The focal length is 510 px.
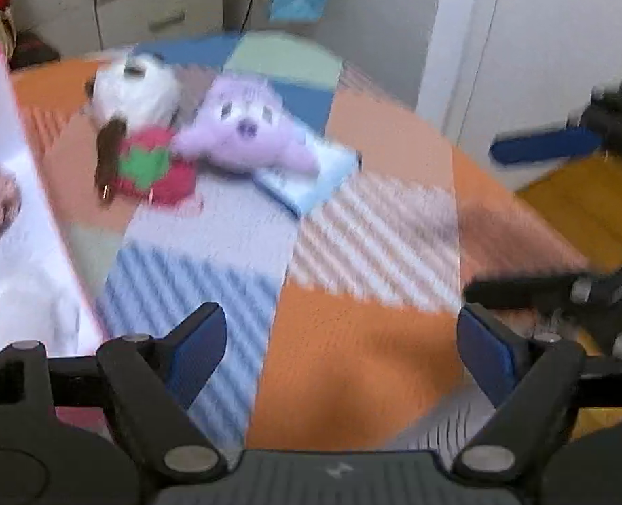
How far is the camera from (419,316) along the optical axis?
1.074 feet

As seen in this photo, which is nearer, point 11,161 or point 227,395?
point 227,395

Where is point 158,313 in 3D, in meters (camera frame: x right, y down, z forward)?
(-0.097, 0.040, 0.313)

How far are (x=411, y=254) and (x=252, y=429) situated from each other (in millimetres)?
169

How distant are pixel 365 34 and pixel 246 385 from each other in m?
0.732

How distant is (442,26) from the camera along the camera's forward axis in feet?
2.375

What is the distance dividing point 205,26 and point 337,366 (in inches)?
44.60

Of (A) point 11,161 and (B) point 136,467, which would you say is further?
(A) point 11,161

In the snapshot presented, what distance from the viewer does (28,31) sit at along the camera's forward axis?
810 mm

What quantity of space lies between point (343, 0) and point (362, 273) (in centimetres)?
68.2

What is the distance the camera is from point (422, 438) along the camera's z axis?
0.276m

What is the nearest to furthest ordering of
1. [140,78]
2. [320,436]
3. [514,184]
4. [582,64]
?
[320,436] → [140,78] → [582,64] → [514,184]

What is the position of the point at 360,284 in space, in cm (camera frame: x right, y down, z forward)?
(3.3, 2.2, 34.1)

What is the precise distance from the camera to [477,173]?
1.402ft

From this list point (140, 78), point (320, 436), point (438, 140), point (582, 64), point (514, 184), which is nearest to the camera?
point (320, 436)

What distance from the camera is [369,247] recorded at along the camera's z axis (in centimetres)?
36.3

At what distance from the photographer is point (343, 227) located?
0.373m

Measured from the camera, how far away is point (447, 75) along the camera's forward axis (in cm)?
81.8

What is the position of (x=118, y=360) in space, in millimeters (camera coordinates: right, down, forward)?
(-38, 22, 94)

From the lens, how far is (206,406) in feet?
0.909

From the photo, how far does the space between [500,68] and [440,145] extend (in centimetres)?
56.7

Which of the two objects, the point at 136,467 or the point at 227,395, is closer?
the point at 136,467

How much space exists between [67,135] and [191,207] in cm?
15.7
